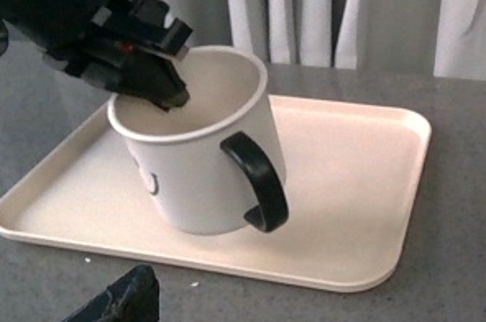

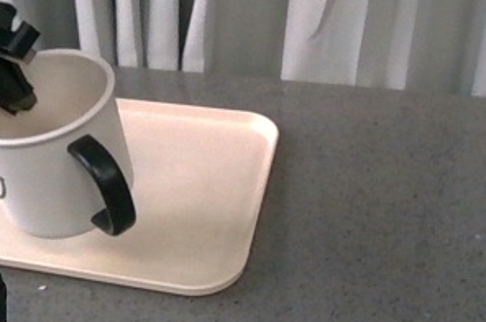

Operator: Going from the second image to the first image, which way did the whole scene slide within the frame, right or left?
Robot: right
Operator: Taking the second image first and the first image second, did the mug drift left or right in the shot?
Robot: right
